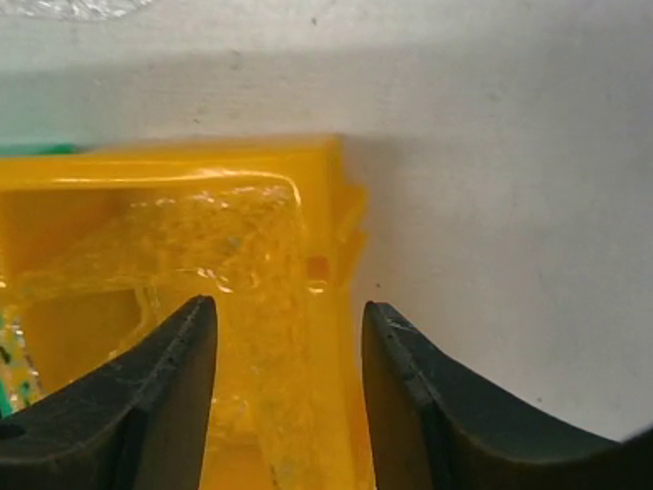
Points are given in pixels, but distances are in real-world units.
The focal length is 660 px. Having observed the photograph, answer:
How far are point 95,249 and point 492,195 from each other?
5.85 inches

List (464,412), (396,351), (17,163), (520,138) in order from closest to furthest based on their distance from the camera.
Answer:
(464,412), (396,351), (17,163), (520,138)

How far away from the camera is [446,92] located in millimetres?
243

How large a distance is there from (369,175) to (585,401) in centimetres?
12.9

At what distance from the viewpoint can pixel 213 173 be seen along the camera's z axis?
188 millimetres

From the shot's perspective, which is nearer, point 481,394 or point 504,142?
point 481,394

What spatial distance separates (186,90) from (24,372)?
12.5 centimetres

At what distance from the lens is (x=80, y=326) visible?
0.239 metres

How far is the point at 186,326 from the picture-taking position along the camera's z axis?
0.121m

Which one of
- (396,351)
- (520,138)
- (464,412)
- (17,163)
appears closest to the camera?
(464,412)

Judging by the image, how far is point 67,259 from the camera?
0.225 m

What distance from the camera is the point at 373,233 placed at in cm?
26.7

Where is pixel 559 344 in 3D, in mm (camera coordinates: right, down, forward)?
(93, 40, 267)

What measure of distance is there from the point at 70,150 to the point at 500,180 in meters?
0.181

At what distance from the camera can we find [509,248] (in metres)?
0.258

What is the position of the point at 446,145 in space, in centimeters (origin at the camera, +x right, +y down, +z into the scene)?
(4.5, -3.8, 25.0)

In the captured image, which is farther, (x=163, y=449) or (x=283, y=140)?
(x=283, y=140)

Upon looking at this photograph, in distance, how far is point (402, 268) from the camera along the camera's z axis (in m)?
0.270

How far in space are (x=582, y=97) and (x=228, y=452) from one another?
0.728 ft

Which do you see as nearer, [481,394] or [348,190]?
[481,394]

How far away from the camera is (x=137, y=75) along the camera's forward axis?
0.266m

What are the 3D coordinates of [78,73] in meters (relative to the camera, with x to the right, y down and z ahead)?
(-0.105, -0.072, 0.271)
